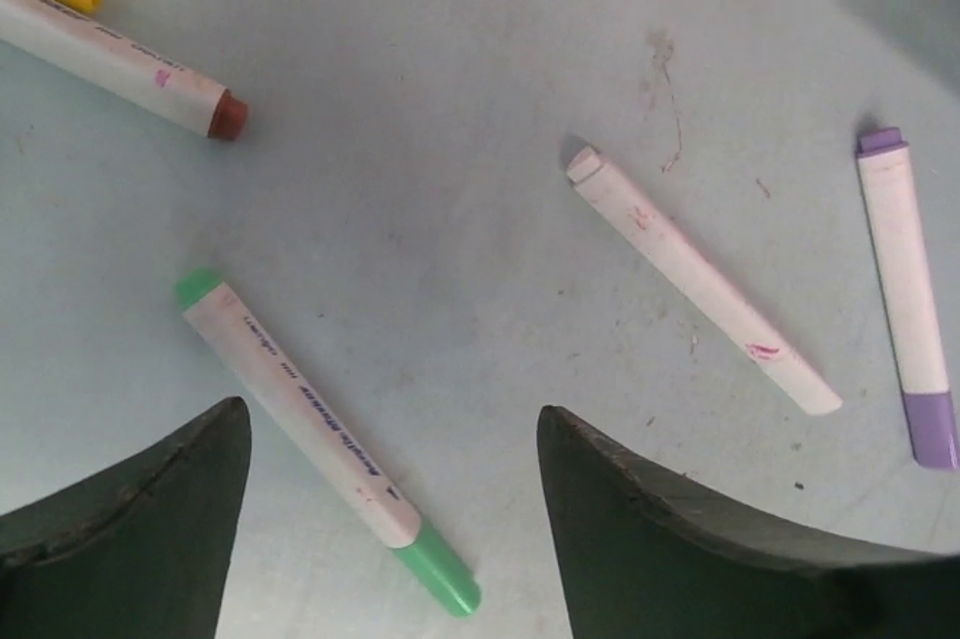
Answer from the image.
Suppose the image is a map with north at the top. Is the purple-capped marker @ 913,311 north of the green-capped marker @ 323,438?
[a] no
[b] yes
[b] yes
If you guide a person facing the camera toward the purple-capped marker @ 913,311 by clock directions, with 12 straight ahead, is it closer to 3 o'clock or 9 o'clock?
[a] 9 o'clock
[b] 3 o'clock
[a] 9 o'clock
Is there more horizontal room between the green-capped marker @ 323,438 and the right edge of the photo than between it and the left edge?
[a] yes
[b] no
[a] yes
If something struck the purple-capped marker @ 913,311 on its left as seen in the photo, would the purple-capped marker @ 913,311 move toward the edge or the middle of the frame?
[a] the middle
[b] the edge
[b] the edge
